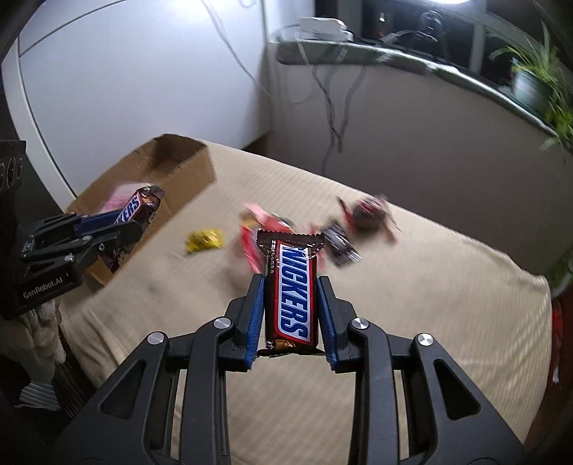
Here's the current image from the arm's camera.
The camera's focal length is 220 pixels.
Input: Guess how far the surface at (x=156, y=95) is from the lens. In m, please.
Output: ~0.343 m
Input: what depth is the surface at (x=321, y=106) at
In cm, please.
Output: ~56.0 cm
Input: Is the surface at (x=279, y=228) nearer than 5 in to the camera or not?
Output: nope
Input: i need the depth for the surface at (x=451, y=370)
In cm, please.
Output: ~4.6 cm
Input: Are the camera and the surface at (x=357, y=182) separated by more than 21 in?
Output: yep
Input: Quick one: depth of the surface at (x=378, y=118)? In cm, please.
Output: ~48.4 cm
